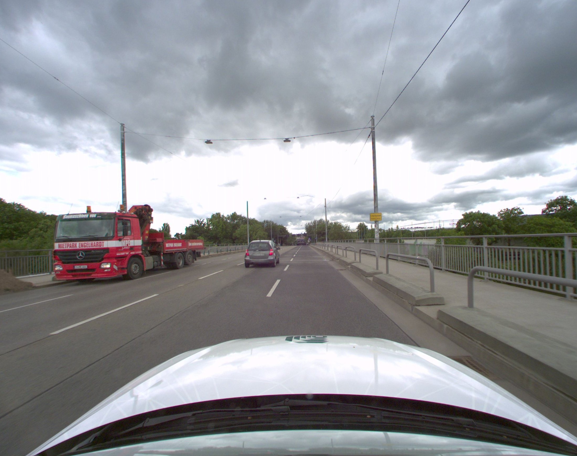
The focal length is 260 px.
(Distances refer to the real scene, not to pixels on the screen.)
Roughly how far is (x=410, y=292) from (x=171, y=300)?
5807 millimetres

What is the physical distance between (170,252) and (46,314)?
32.8ft

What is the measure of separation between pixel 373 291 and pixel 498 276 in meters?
3.37

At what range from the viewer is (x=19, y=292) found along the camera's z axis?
9448 mm

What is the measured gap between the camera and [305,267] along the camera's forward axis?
44.3 feet

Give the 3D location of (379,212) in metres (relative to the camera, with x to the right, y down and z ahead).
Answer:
(7.07, -1.18, 19.32)

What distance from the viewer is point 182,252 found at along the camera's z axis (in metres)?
16.5

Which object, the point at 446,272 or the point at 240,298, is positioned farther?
the point at 446,272

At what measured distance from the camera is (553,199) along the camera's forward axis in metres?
69.7

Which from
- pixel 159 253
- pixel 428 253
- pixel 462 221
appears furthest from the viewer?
pixel 462 221

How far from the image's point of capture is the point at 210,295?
716 centimetres

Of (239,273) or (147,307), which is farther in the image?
(239,273)

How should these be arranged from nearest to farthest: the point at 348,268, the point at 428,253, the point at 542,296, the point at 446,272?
the point at 542,296
the point at 446,272
the point at 428,253
the point at 348,268

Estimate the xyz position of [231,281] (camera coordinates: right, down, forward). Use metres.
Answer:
(-2.10, 1.97, 9.59)

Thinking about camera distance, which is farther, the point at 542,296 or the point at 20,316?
the point at 20,316

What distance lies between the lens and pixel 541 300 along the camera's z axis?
4.68 metres

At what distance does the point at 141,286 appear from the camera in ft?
29.9

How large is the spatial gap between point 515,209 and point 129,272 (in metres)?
85.0

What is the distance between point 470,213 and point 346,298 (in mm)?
76777

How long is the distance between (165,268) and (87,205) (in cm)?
574

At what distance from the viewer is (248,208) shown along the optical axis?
65.4 metres

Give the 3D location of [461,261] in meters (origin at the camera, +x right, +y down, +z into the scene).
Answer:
(5.80, 1.12, 8.16)

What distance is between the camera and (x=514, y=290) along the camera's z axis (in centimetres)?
562
